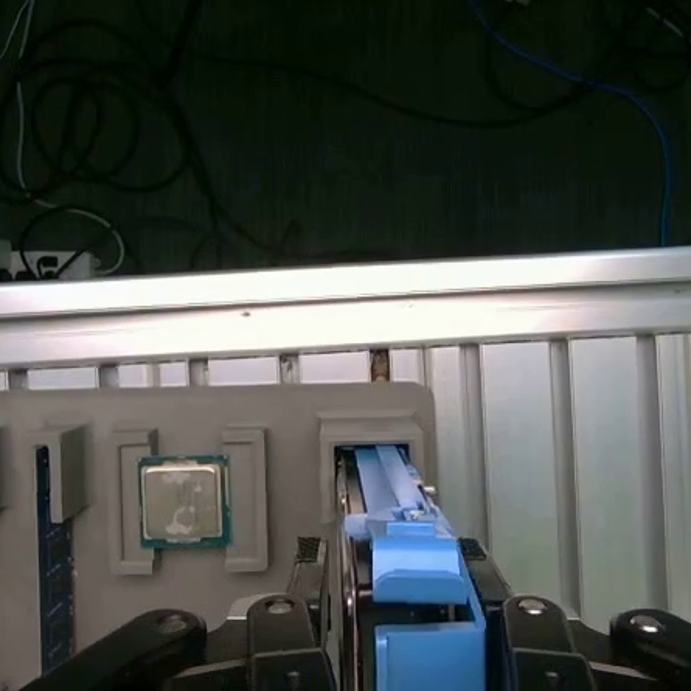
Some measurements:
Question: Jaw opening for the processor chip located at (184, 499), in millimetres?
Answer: I'd estimate 36 mm.

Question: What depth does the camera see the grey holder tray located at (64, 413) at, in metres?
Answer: Maybe 0.262 m.

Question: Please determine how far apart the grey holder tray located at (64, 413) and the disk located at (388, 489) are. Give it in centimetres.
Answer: About 16.1 cm apart.

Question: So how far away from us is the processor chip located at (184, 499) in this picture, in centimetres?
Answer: 25.1 cm or so.

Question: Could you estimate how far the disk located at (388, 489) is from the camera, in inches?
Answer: I'd say 6.8 in.

